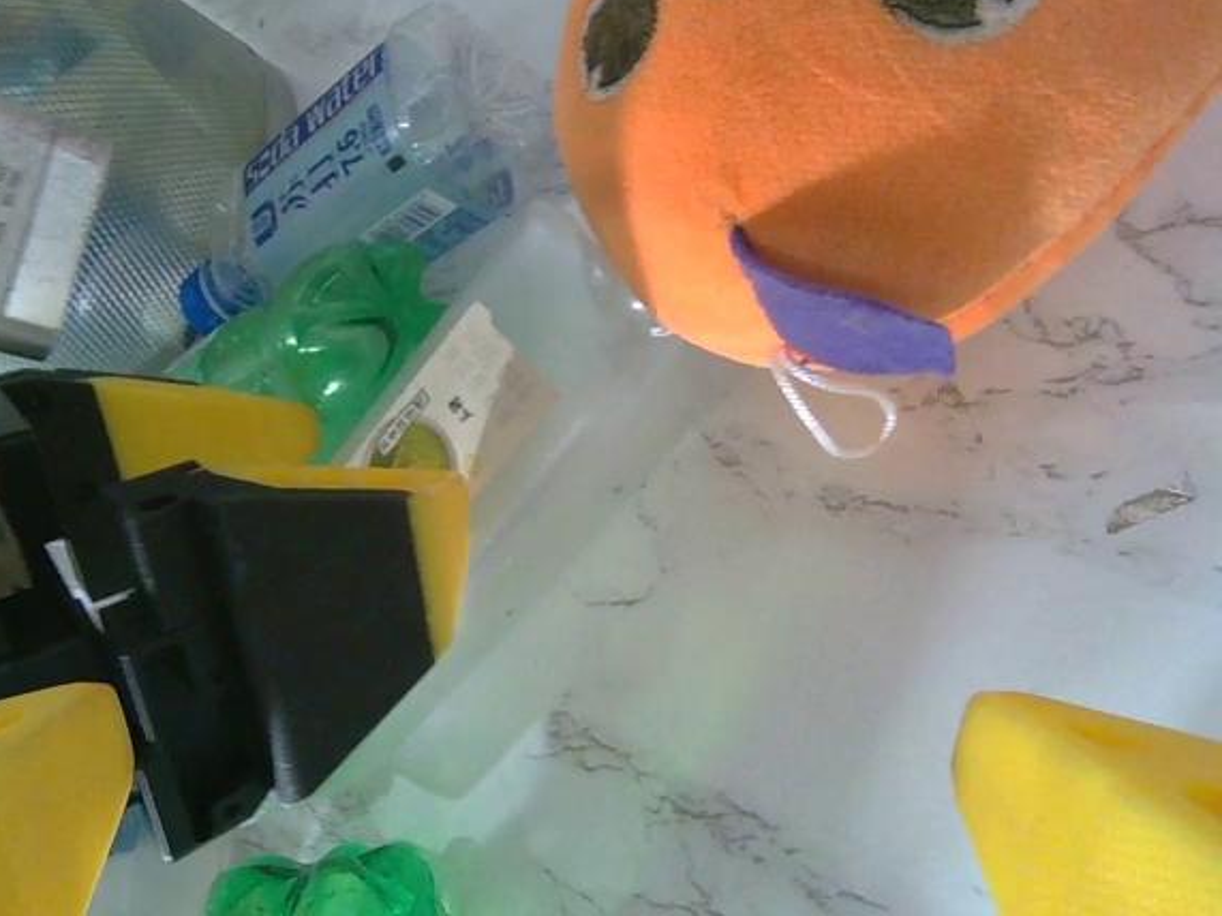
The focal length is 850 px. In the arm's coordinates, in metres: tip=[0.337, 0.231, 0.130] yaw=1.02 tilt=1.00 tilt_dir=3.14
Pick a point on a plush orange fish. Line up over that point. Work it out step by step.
Plush orange fish: at (852, 114)
Where the gripper would land: (890, 736)
Error right in the picture ≈ 0.036 m (as if seen from straight overhead; perspective puts the point's pixel left of the landing spot)
Error up in the picture ≈ 0.084 m
Picture right, in the arm's axes = (cos(yaw), sin(yaw)) = (cos(1.02), sin(1.02)) = (0.523, 0.852)
Picture up, in the arm's axes = (-sin(yaw), cos(yaw)) = (-0.852, 0.523)
Move = error right * picture right + error up * picture up = 0.036 * (0.523, 0.852) + 0.084 * (-0.852, 0.523) = (-0.053, 0.075) m
Target = tip + move = (0.337, 0.231) + (-0.053, 0.075) = (0.284, 0.306) m
Distance to move = sqrt((-0.053)^2 + 0.075^2) = 0.092 m
Lined up before moving (within 0.02 m)? 0.092 >= 0.02, so no
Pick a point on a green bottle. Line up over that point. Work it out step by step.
Green bottle: at (358, 878)
Where the gripper would land: (890, 736)
Error right in the picture ≈ -0.126 m
Error up in the picture ≈ -0.034 m
Picture right, in the arm's axes = (cos(yaw), sin(yaw)) = (cos(1.02), sin(1.02)) = (0.523, 0.852)
Picture up, in the arm's axes = (-sin(yaw), cos(yaw)) = (-0.852, 0.523)
Move = error right * picture right + error up * picture up = -0.126 * (0.523, 0.852) + (-0.034) * (-0.852, 0.523) = (-0.037, -0.125) m
Target = tip + move = (0.337, 0.231) + (-0.037, -0.125) = (0.300, 0.106) m
Distance to move = sqrt((-0.037)^2 + (-0.125)^2) = 0.130 m
Lined up before moving (within 0.02 m)? 0.130 >= 0.02, so no
